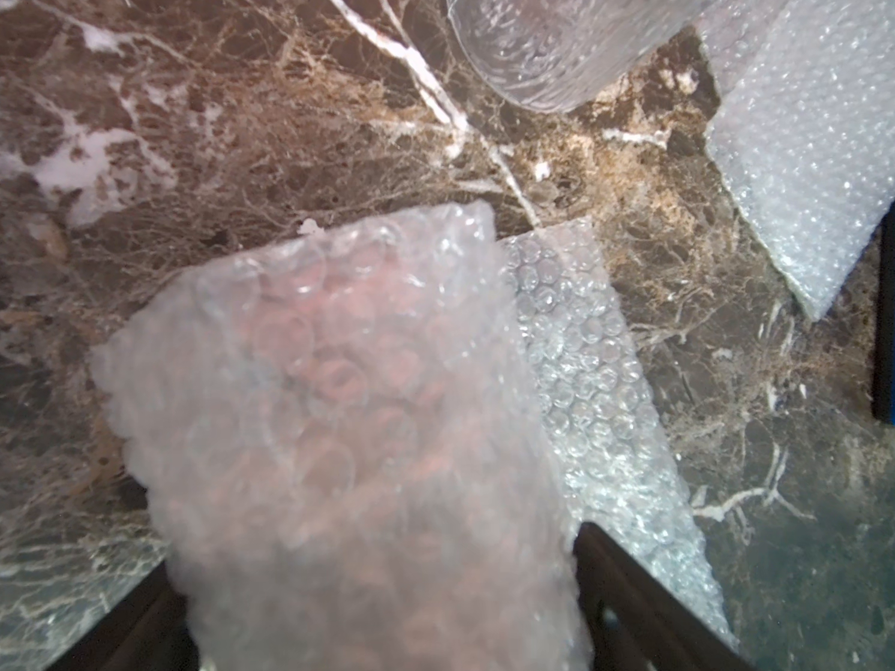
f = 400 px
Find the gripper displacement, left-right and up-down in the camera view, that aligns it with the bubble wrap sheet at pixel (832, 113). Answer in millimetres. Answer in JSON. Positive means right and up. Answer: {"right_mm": 253, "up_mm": 81}
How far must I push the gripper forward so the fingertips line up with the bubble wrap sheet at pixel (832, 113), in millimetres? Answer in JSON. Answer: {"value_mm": 192}
